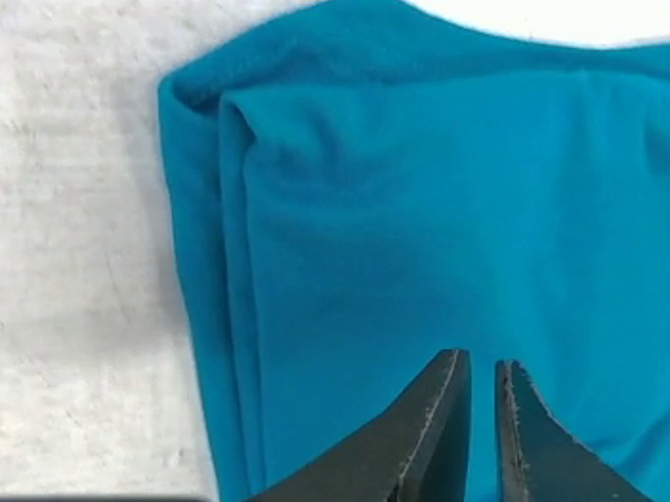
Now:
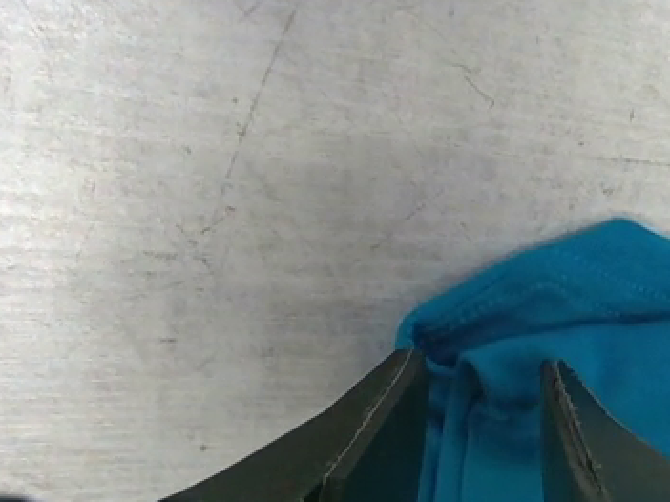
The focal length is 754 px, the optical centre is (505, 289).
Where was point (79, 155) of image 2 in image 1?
out of view
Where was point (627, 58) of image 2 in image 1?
out of view
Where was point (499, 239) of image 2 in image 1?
[250, 7]
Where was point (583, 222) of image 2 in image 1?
out of view
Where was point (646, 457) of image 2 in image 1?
on the gripper
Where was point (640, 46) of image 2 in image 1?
out of view
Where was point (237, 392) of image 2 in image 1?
out of view
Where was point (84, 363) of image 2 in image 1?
out of view
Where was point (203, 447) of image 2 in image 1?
out of view
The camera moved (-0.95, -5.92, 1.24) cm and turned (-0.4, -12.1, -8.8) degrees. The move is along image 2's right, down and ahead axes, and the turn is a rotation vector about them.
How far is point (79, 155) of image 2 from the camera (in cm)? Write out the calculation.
In image 1: out of view, so can't triangulate
Depth by eye ~ 13.2 cm
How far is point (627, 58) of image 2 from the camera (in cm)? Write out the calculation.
In image 1: out of view, so can't triangulate
Depth by eye ~ 15.6 cm
